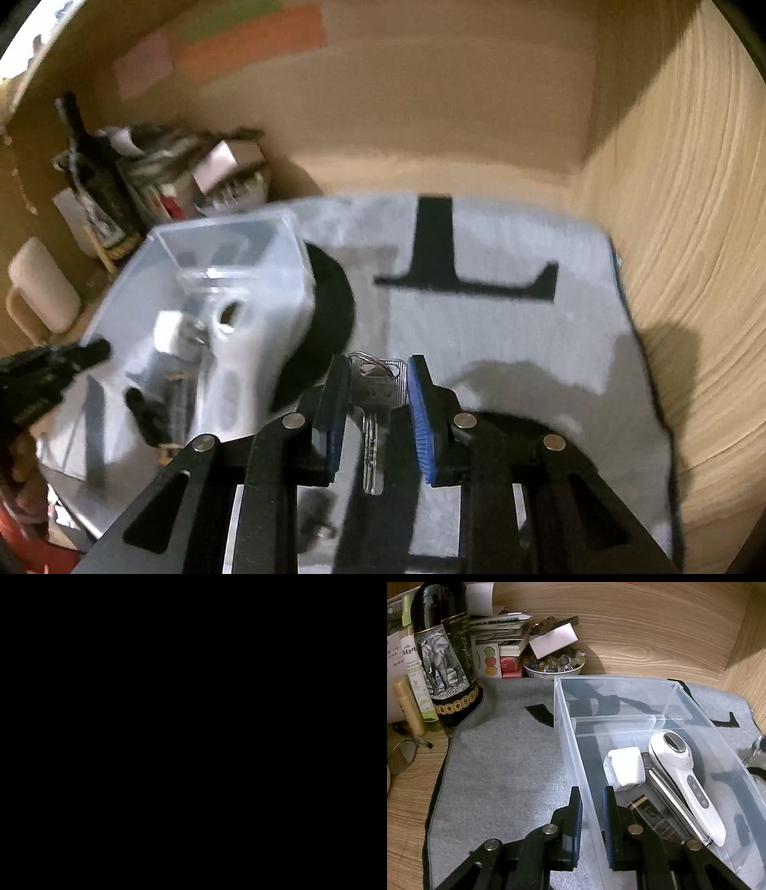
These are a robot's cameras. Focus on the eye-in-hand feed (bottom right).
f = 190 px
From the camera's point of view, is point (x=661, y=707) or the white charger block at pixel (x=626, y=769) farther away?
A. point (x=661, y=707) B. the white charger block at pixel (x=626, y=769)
A.
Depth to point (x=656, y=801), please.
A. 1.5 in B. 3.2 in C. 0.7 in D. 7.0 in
D.
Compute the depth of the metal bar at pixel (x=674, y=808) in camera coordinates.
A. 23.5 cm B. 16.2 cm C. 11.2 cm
B.
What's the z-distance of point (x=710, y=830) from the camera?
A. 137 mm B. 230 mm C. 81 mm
A.
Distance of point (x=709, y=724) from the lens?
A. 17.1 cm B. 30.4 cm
A.
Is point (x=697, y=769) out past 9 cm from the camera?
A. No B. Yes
B.
